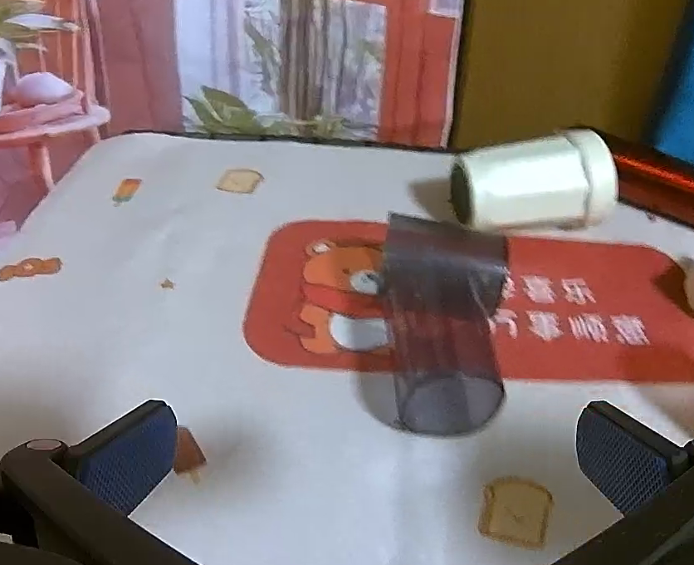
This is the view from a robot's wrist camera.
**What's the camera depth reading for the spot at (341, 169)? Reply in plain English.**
The camera sees the spot at (341, 169) at a depth of 0.621 metres.

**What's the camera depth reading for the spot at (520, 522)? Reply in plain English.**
The camera sees the spot at (520, 522) at a depth of 0.325 metres.

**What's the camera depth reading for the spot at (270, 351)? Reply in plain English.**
The camera sees the spot at (270, 351) at a depth of 0.425 metres.

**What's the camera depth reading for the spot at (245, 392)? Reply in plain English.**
The camera sees the spot at (245, 392) at a depth of 0.394 metres.

